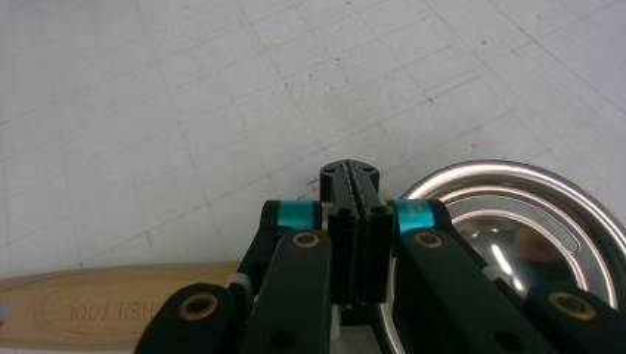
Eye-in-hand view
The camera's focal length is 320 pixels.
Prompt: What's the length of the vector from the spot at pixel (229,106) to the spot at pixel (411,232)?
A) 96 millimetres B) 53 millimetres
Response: A)

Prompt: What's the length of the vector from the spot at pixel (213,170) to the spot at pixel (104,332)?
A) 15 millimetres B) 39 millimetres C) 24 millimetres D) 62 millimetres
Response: D)

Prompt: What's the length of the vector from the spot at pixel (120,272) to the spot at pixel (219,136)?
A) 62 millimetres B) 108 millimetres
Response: A)

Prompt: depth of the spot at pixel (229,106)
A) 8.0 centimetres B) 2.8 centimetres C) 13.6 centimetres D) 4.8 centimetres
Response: C)

